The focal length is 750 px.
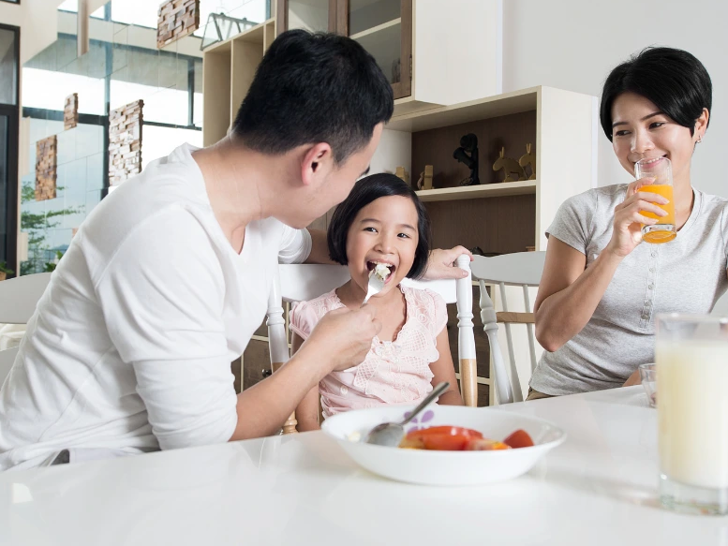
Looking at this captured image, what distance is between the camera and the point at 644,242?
1538mm

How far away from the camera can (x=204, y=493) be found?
1.94 feet

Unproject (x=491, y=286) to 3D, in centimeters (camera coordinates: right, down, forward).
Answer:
(43, 4, 261)

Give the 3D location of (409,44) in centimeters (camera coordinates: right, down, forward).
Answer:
(17, -88, 288)

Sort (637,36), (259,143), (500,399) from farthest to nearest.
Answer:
(637,36)
(500,399)
(259,143)

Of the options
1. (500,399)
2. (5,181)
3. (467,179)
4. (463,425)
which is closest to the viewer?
(463,425)

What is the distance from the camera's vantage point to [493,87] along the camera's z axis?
309 cm

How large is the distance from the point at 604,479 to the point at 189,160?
0.64 metres

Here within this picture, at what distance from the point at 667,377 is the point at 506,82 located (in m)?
2.67

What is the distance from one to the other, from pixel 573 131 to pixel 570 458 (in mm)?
2157

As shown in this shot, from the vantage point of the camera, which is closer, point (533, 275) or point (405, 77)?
point (533, 275)

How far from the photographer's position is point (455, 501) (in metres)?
0.59

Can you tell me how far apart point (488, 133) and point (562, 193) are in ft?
1.82

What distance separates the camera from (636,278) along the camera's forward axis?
1.59m

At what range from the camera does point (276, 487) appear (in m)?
0.61

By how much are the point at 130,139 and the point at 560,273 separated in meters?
4.24

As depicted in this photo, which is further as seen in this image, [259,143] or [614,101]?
[614,101]

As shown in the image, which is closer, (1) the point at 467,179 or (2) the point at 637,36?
(2) the point at 637,36

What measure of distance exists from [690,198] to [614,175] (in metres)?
1.10

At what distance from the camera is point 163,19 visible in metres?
4.86

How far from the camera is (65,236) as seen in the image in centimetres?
621

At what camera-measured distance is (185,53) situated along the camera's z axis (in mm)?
4640

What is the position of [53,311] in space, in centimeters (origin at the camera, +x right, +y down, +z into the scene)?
(-40, 5, 94)
